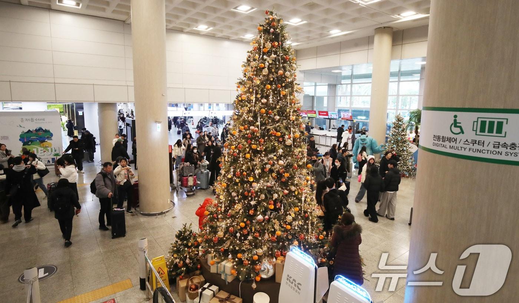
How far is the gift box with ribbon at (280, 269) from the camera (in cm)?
423.4
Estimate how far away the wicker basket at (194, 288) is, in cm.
436.3
